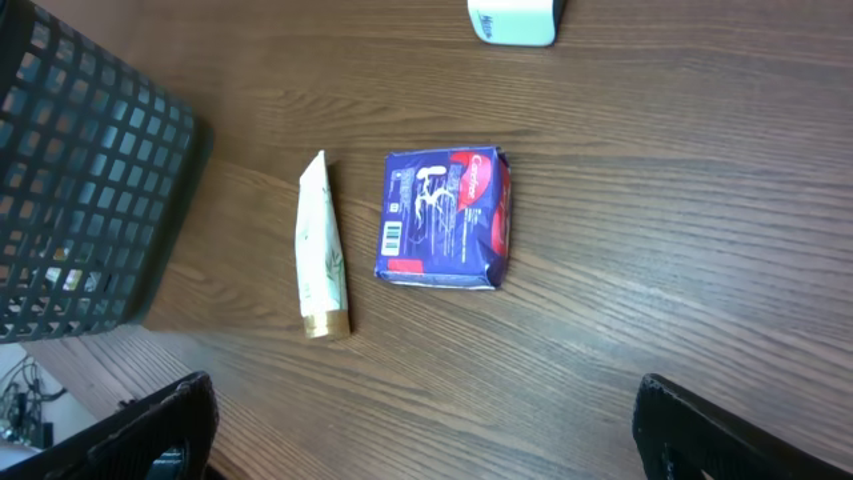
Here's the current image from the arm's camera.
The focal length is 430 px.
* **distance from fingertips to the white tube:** 15 inches
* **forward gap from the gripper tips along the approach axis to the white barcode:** 12 inches
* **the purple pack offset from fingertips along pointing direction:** 11 inches
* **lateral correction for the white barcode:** left
